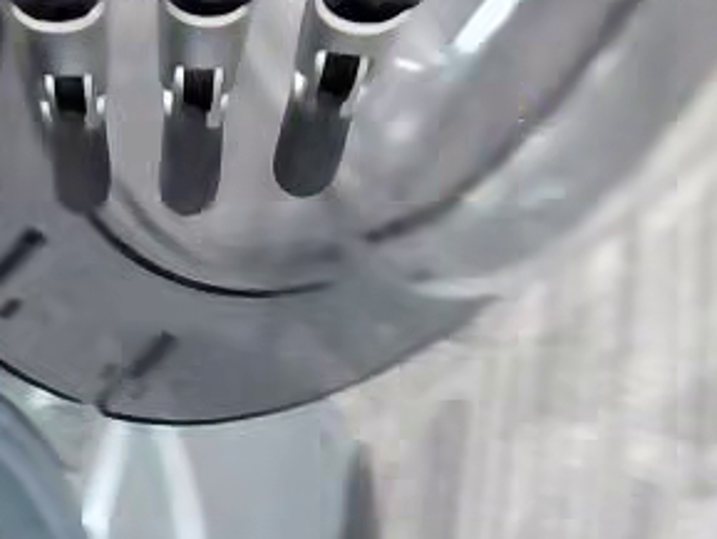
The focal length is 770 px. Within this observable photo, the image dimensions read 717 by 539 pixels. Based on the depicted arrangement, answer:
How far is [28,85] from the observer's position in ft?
0.471

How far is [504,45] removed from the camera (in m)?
0.236

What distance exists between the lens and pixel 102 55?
14.0cm

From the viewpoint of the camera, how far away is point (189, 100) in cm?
14.8
